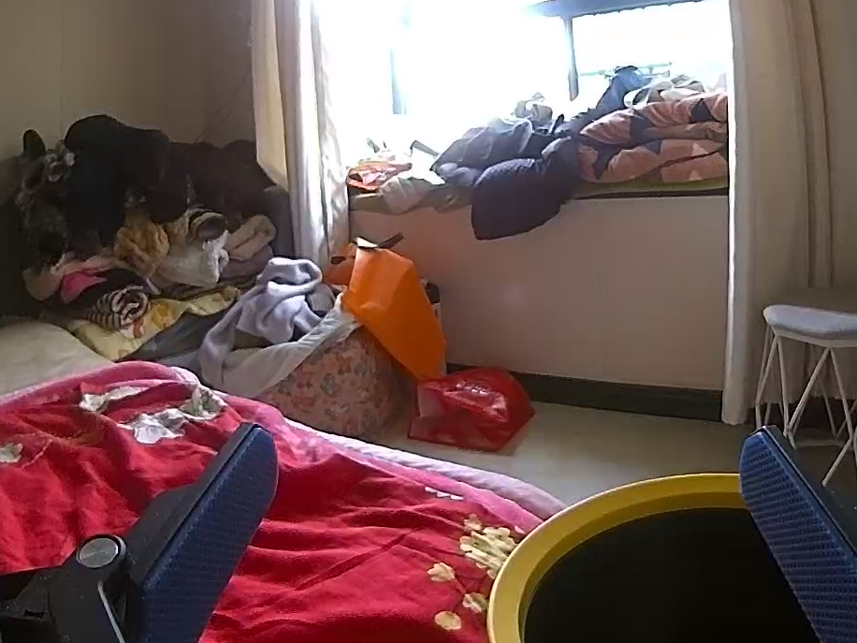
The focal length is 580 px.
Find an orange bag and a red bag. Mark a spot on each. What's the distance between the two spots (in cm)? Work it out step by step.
Orange bag: pixel (385, 298), depth ≈ 167.4 cm
Red bag: pixel (479, 408), depth ≈ 161.2 cm
Offset across the image ≈ 41.9 cm
Depth offset = 167.4 − 161.2 = 6.2 cm
Straight-line distance = √(offset across the image² + depth offset²) = √(41.9² + 6.2²) = 42.4 cm
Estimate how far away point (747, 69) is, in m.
1.143
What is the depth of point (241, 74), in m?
2.394
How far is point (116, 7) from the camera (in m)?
2.122
